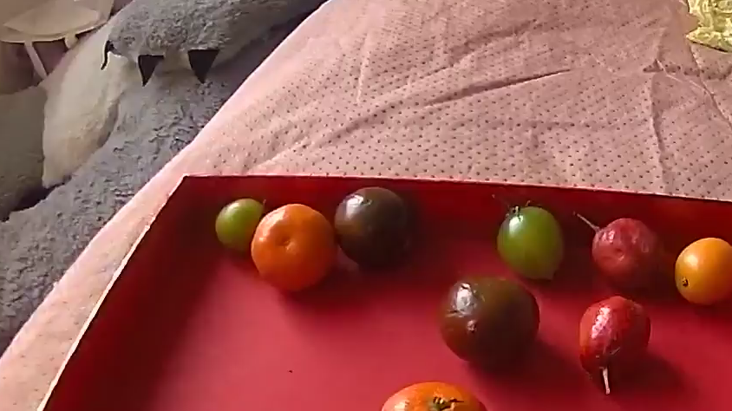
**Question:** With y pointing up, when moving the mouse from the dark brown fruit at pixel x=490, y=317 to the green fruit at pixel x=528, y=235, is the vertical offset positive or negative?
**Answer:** positive

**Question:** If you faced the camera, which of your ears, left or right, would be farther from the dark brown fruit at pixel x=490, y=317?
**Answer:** right

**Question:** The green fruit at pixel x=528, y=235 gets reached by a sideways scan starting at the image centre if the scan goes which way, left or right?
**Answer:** right

